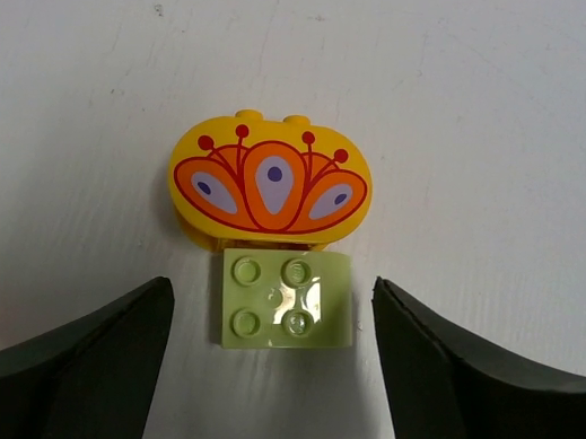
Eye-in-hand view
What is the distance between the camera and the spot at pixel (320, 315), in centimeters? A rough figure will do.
14 cm
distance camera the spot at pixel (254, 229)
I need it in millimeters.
131 mm
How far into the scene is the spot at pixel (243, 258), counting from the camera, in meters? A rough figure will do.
0.14 m
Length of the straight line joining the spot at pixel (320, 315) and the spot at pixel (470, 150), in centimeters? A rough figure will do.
10 cm
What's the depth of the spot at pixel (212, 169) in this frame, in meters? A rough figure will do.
0.13 m
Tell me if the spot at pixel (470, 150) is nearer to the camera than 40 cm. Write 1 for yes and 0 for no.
1
